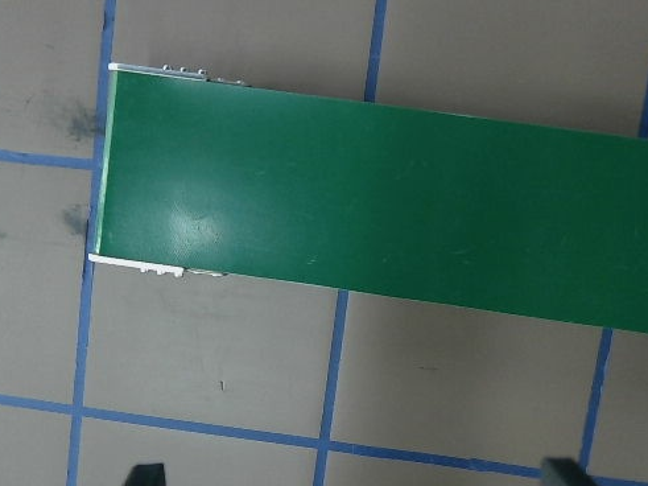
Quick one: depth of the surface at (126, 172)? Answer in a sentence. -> The z-distance from the camera to the surface at (126, 172) is 491 mm.
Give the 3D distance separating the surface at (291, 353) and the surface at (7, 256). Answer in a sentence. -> In the real scene, the surface at (291, 353) and the surface at (7, 256) are separated by 285 mm, point to point.
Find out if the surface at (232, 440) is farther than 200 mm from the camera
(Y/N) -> Y
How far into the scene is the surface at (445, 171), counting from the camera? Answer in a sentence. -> Looking through the camera, the surface at (445, 171) is about 482 mm away.
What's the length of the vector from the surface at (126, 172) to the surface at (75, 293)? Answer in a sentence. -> The segment joining the surface at (126, 172) and the surface at (75, 293) has a length of 153 mm.
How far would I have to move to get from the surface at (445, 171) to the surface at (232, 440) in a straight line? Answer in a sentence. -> The distance of the surface at (445, 171) from the surface at (232, 440) is about 321 mm.
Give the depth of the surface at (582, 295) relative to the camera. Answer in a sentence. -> As far as I can tell, the surface at (582, 295) is 487 mm from the camera.
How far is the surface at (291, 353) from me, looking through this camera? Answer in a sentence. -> The z-distance from the camera to the surface at (291, 353) is 571 mm.
